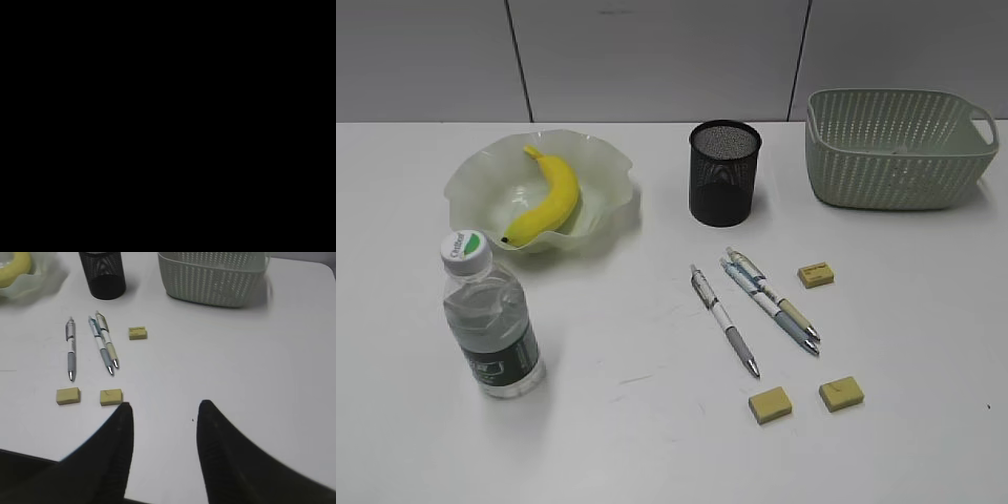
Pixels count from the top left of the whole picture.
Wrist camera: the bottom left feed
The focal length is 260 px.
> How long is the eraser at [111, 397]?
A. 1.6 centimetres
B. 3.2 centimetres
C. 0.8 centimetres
B.
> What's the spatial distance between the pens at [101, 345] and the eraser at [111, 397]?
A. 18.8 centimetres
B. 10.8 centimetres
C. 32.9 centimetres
B.
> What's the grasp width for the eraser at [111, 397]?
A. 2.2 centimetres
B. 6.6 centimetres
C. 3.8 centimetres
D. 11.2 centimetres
A.
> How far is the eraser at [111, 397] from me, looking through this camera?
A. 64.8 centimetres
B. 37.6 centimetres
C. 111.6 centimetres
B.
